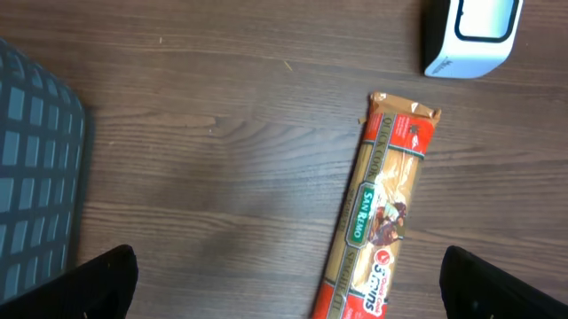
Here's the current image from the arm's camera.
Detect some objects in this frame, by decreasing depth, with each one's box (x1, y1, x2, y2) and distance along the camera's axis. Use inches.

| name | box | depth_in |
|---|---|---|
| spaghetti pasta packet | [312, 92, 441, 319] | 13.2 |
| gray plastic basket | [0, 39, 86, 304] | 10.6 |

